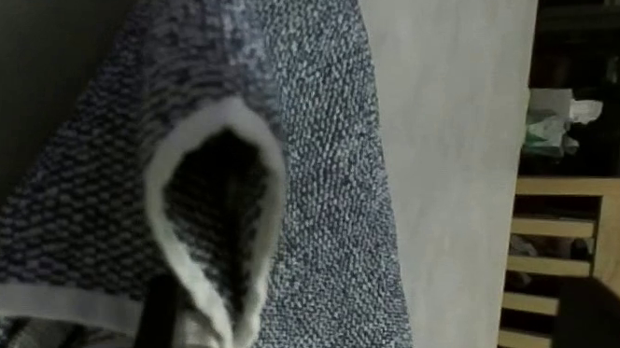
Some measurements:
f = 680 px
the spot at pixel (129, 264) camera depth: 6.2 inches.
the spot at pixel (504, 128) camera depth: 27.9 inches.
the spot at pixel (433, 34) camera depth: 19.4 inches.
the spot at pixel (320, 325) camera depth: 11.2 inches.
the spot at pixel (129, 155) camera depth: 6.5 inches.
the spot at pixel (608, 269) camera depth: 44.9 inches.
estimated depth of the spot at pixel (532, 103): 110.4 inches.
